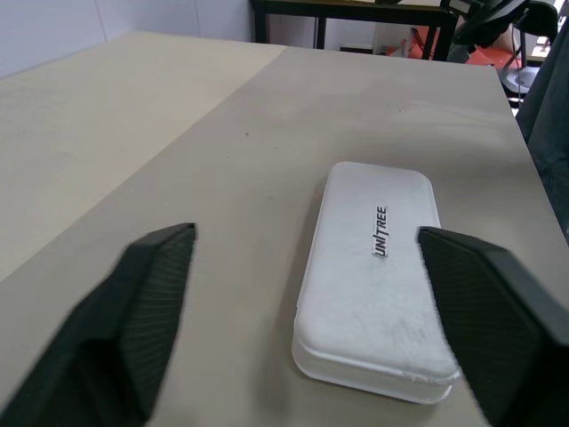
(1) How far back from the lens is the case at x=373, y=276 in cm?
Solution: 19.9
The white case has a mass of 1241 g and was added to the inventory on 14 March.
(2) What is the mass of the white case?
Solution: 1241 g
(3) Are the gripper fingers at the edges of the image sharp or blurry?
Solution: They are blurry
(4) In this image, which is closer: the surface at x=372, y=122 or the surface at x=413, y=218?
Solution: surface at x=413, y=218
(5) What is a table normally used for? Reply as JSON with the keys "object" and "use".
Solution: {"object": "table", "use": "holding things on a flat surface while people work or eat"}
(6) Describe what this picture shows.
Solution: A white rounded rectangular case marked UNITREE lies on a table between two dark, blurry gripper fingers, with some furniture and clutter in the background.
